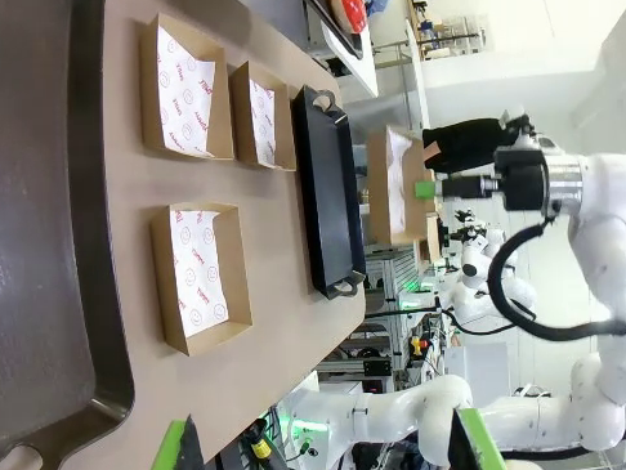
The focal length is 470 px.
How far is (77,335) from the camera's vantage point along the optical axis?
0.325 m

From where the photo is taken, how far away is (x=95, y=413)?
314mm

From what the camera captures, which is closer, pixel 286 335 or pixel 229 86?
pixel 229 86

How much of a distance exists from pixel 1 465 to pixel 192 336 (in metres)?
0.257

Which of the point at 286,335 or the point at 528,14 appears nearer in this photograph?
the point at 286,335

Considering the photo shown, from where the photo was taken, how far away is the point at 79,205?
33.6 centimetres

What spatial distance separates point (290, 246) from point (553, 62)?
13.400 ft

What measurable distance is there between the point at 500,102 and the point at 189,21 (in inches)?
169.73

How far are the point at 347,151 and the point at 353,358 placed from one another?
1700 mm

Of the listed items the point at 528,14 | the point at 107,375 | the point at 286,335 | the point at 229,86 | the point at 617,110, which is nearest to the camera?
the point at 107,375

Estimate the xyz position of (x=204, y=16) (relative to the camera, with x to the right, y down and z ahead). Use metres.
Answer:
(-0.143, -0.285, 0.551)

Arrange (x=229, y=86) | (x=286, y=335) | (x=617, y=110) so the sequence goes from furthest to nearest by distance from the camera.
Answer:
(x=617, y=110) > (x=286, y=335) > (x=229, y=86)

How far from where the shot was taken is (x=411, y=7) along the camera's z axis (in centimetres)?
408.7

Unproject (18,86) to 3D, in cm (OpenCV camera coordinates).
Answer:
(-21.9, -11.3, 28.7)

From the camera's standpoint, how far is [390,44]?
4.084 m

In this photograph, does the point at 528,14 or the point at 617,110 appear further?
the point at 528,14

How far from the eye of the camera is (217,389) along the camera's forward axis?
1.638 ft

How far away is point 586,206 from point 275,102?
0.493 metres

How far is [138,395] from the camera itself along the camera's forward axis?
38.1 cm

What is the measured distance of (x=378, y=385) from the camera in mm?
2485

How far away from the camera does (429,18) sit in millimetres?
4158

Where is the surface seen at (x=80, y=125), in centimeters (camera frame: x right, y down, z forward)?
(-18.7, -9.0, 33.7)

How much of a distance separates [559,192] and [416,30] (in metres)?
4.114
